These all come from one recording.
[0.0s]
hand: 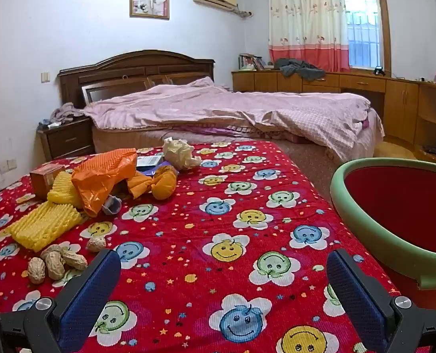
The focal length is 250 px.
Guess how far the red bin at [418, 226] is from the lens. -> Approximately 30.4 centimetres.
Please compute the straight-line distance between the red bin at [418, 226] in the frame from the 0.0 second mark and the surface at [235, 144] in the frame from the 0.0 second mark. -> Approximately 38.6 centimetres.
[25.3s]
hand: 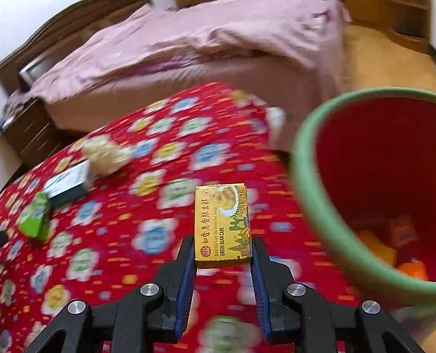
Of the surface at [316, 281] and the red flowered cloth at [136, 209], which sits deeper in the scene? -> The red flowered cloth at [136, 209].
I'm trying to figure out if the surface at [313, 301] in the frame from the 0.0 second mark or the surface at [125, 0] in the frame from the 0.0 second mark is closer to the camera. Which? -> The surface at [313, 301] in the frame from the 0.0 second mark.
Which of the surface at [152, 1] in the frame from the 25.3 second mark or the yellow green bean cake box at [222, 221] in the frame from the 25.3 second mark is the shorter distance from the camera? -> The yellow green bean cake box at [222, 221] in the frame from the 25.3 second mark.
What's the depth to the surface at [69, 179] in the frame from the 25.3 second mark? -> Approximately 28.7 centimetres.
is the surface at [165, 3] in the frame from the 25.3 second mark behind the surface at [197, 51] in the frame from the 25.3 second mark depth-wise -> Yep.
